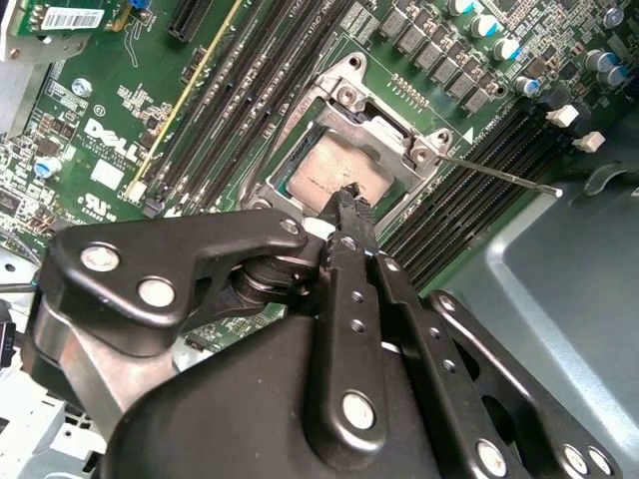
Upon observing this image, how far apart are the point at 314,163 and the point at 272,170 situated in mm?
22

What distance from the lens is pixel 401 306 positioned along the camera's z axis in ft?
0.33

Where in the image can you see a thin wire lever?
(499, 173)

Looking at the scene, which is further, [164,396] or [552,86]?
[552,86]

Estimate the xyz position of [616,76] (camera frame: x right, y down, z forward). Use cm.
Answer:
(13.2, -7.1, 17.3)

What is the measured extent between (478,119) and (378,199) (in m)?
0.06

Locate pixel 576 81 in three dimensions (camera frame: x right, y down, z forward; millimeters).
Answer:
(120, -73, 181)

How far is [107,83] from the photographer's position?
0.582 feet

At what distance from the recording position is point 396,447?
0.221 feet

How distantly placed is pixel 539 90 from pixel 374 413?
179mm

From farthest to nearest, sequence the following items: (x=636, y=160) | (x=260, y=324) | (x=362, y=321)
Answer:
(x=260, y=324)
(x=636, y=160)
(x=362, y=321)

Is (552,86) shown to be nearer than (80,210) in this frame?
Yes

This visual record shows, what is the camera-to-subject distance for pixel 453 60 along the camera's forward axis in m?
0.17

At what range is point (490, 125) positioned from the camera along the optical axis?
190 mm

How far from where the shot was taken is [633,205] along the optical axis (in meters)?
0.17

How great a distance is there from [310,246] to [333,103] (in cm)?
8.6

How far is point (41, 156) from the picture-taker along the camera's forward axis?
192mm

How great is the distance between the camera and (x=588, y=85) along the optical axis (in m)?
0.18

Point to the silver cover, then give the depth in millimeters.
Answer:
(396, 128), 186 millimeters
